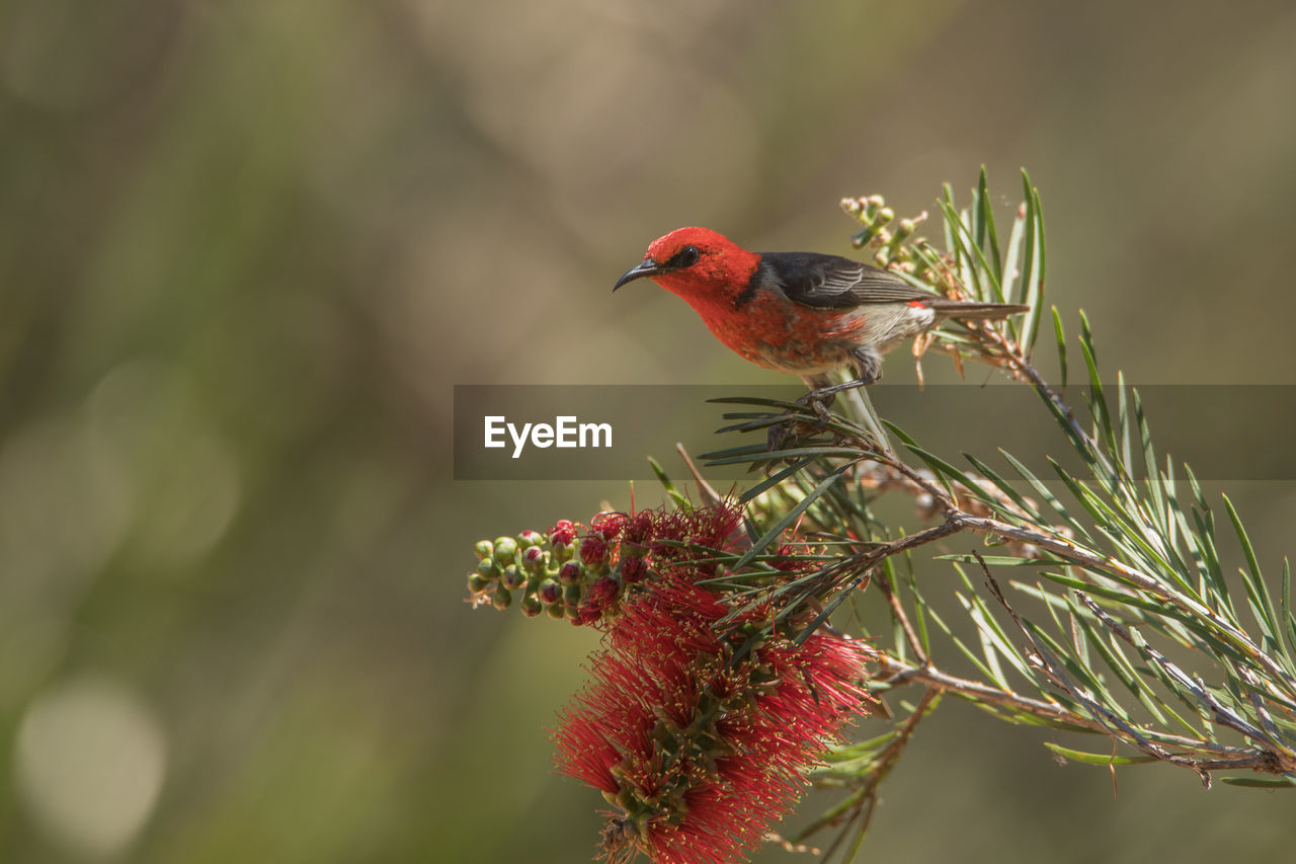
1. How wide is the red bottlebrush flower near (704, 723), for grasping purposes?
About 2.5 inches.
